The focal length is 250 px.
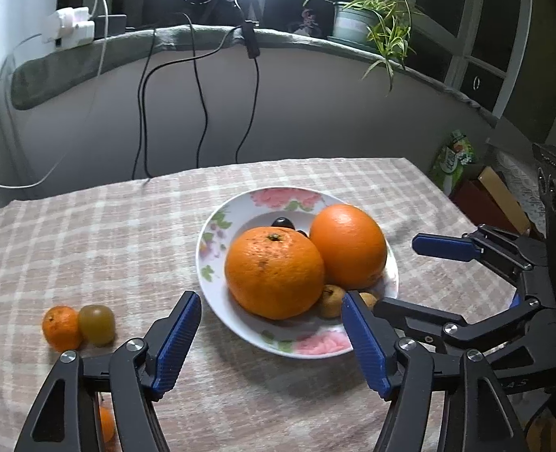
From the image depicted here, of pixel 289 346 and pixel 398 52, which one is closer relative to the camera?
pixel 289 346

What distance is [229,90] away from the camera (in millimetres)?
389

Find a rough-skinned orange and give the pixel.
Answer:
[274,273]

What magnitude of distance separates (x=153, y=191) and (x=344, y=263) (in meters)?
0.239

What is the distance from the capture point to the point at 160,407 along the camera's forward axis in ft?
0.405

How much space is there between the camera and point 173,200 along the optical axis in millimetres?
276

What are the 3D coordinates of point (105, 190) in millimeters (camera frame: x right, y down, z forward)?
(-226, -48, 267)

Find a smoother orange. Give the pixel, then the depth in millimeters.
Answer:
[347,246], 183 millimeters

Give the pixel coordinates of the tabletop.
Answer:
(94, 244)

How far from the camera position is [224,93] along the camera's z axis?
0.390m

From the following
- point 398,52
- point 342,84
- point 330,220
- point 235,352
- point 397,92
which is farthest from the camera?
point 397,92

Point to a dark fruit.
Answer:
(282, 222)

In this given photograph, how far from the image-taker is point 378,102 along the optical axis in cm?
50.4

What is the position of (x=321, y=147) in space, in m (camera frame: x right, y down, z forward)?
(0.100, -0.180, 0.548)

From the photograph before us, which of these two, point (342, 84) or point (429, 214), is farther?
point (342, 84)

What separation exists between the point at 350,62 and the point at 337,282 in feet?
1.475

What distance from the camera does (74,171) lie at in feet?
1.159

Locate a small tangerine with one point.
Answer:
(60,327)

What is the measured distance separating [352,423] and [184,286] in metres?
0.178

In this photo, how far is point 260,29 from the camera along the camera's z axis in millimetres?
331

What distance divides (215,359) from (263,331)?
0.145 ft

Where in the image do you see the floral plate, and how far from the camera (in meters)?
[216,228], 0.216 meters

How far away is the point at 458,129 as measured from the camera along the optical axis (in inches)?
26.09
